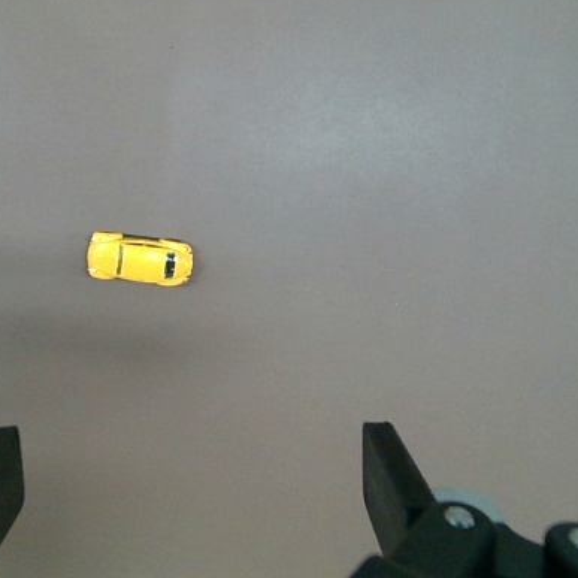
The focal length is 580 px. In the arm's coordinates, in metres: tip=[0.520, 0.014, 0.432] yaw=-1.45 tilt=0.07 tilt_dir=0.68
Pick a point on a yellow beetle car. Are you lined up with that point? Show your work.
Yellow beetle car: pixel (117, 256)
Where the gripper would land: (234, 256)
Gap right in the image ~ -0.112 m
Gap up in the image ~ 0.007 m
Image right, in the arm's axes = (cos(yaw), sin(yaw)) = (cos(-1.45), sin(-1.45)) = (0.121, -0.993)
Image up, in the arm's axes = (-sin(yaw), cos(yaw)) = (0.993, 0.121)
Move = gap right * image right + gap up * image up = -0.112 * (0.121, -0.993) + 0.007 * (0.993, 0.121) = (-0.007, 0.112) m
Goal = tip + move = (0.520, 0.014) + (-0.007, 0.112) = (0.513, 0.126) m
Length of the move = sqrt((-0.007)**2 + 0.112**2) = 0.112 m
Lined up (within 0.02 m)? 0.112 >= 0.02, so no
